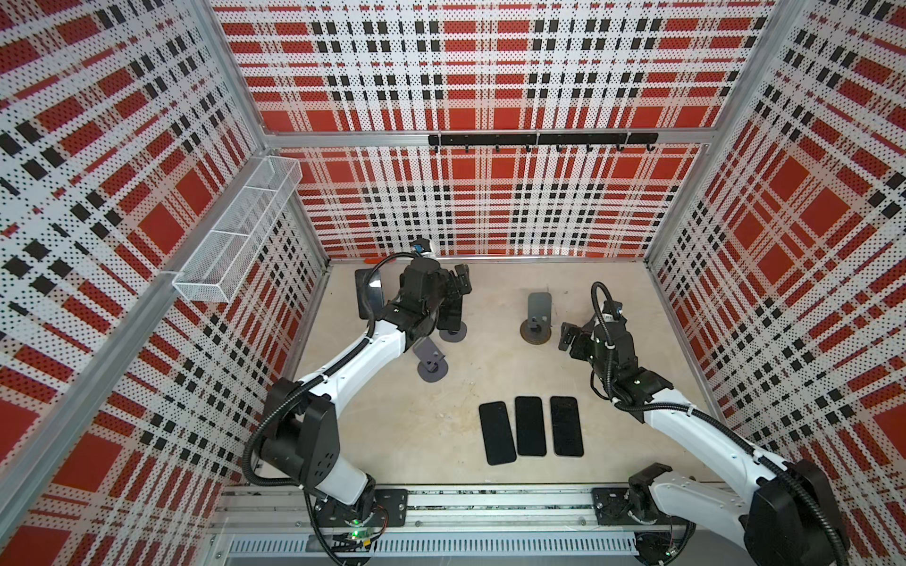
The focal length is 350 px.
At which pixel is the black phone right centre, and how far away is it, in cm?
(529, 411), 87.7 cm
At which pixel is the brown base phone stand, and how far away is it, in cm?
(537, 329), 103.0 cm
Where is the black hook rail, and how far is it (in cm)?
(497, 139), 89.7 cm
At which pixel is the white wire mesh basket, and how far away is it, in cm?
(274, 180), 91.2 cm
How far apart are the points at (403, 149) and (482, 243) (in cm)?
43.6
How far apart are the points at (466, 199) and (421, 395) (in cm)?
61.6
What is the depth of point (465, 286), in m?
0.768
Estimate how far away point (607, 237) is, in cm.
121.7
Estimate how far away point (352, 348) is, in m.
0.539
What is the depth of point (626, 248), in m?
1.237
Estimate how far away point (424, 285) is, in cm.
63.7
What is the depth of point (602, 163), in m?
0.999
